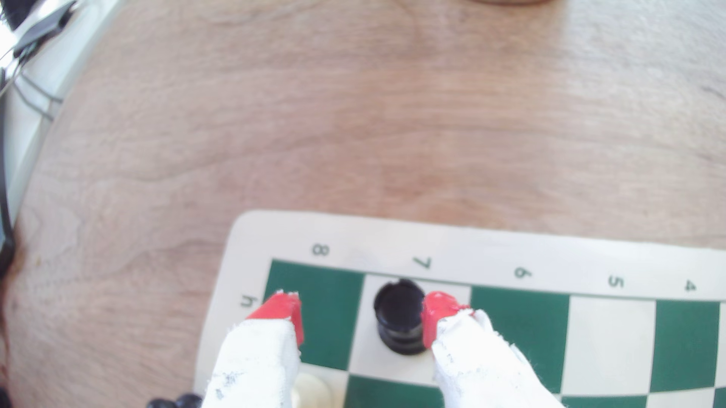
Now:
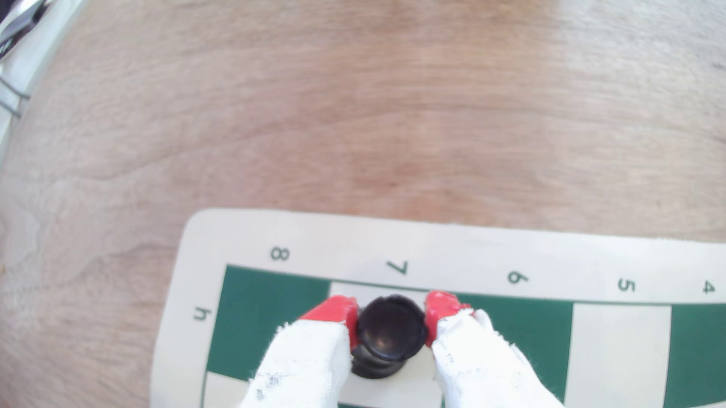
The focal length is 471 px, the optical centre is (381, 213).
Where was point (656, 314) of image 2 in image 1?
[642, 307]
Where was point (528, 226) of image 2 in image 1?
[531, 230]
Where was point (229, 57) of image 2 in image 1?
[269, 76]
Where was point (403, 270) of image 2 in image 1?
[427, 265]
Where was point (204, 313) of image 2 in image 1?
[251, 300]
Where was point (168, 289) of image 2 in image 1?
[215, 280]
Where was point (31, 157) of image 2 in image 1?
[68, 158]
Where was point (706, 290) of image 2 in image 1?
[687, 288]
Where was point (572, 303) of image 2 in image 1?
[568, 295]
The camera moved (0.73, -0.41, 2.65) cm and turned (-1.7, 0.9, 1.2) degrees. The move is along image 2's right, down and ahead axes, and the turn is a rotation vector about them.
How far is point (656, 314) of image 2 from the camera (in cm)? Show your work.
In image 1: (642, 307)
Lens distortion: too large to triangulate
Estimated depth ≈ 12.2 cm
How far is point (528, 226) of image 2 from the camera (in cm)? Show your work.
In image 1: (531, 230)
Lens distortion: too large to triangulate
Estimated depth ≈ 14.1 cm
